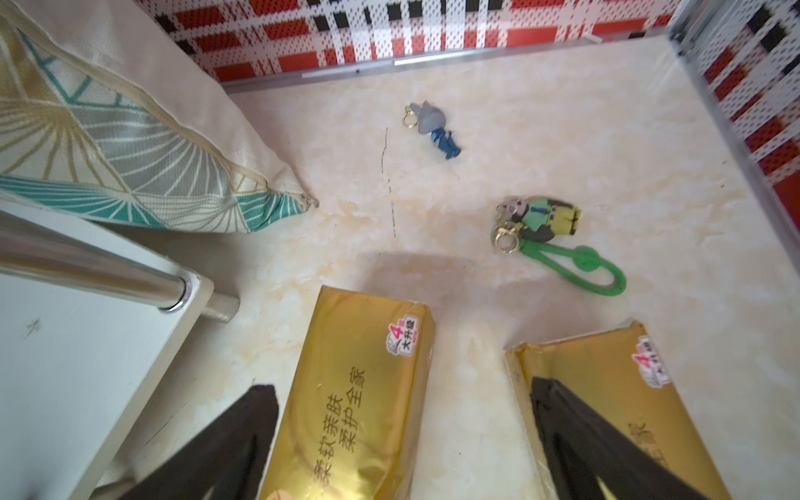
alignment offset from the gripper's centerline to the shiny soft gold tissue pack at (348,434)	3.3 centimetres to the left, 8.0 centimetres down
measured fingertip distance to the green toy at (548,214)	23.2 centimetres
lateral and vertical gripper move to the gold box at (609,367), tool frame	12.0 centimetres to the right, 4.5 centimetres down
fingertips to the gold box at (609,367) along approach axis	5.6 centimetres
